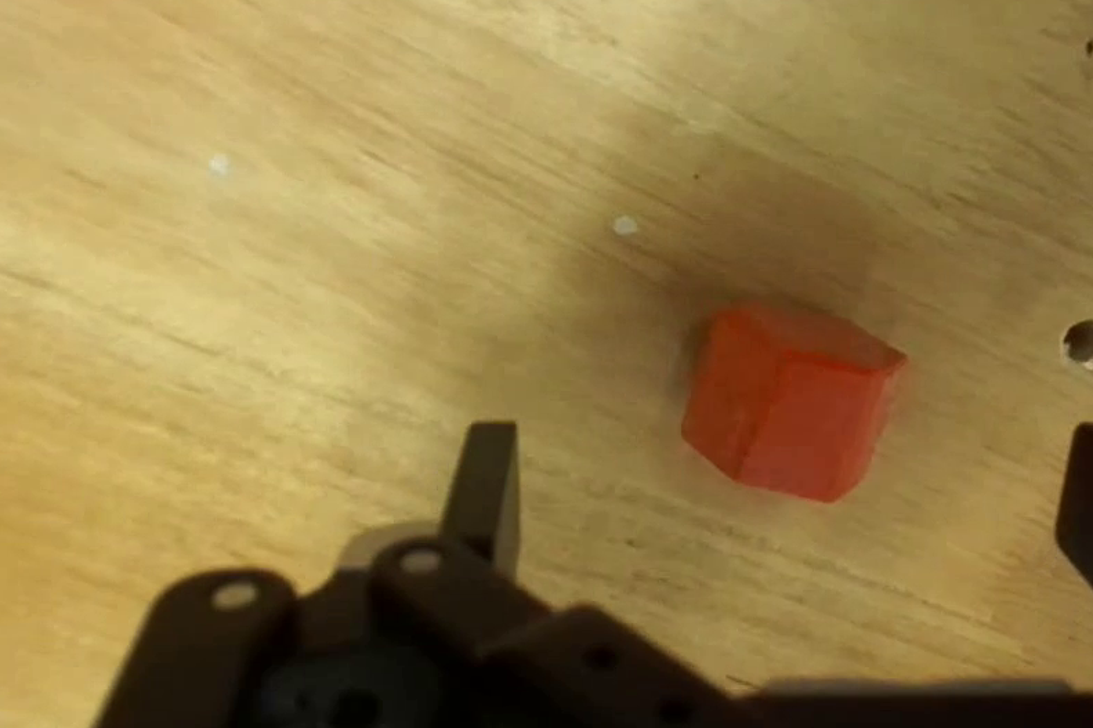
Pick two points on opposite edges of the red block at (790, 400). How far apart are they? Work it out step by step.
Real size ≈ 3.8 cm
Opposite edges: (693, 364), (881, 434)
Apparent size = √((881 - 693)² + (434 - 364)²) = 201 px
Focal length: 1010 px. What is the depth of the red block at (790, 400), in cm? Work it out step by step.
Distance = focal length · real size / apparent size = 1010 · 3.8 / 201 = 19.1 cm
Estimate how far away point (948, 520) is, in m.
0.232
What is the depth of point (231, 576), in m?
0.106
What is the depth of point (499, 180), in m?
0.208
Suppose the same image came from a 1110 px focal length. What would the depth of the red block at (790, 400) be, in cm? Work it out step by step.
Distance = focal length · real size / apparent size = 1110 · 3.8 / 201 = 21.0 cm
